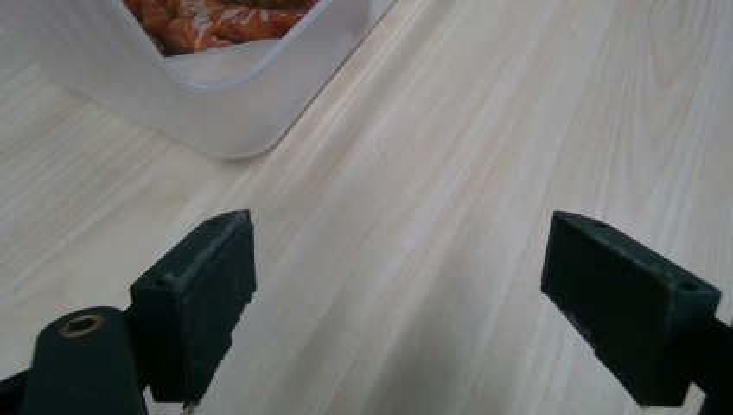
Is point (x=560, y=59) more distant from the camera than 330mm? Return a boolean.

false

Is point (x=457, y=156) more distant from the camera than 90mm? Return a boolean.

true

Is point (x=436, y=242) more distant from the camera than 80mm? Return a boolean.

true

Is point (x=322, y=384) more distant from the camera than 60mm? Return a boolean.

true

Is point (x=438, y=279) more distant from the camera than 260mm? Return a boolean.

false

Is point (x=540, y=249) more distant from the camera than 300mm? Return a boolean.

false

